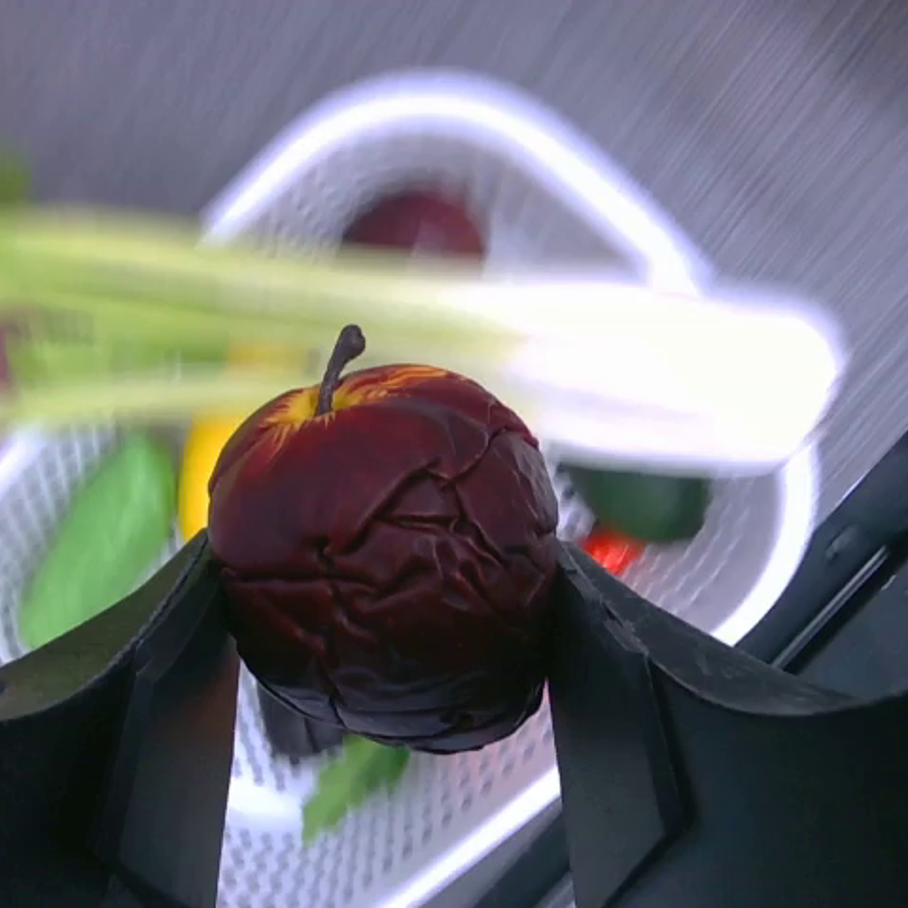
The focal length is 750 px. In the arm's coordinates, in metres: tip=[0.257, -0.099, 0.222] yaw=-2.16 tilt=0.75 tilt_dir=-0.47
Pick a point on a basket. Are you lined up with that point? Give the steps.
Basket: at (454, 131)
Where the gripper would land, going straight down: (446, 440)
Offset right in the image ≈ 0.005 m
Offset up in the image ≈ 0.114 m
Image right, in the arm's axes = (cos(yaw), sin(yaw)) = (cos(-2.16), sin(-2.16)) = (-0.556, -0.831)
Image up, in the arm's axes = (-sin(yaw), cos(yaw)) = (0.831, -0.556)
Move = offset right * image right + offset up * image up = 0.005 * (-0.556, -0.831) + 0.114 * (0.831, -0.556) = (0.092, -0.068) m
Goal = tip + move = (0.257, -0.099) + (0.092, -0.068) = (0.349, -0.167) m
Length of the move = sqrt(0.092^2 + (-0.068)^2) = 0.114 m
Lined up (within 0.02 m)? 0.114 >= 0.02, so no
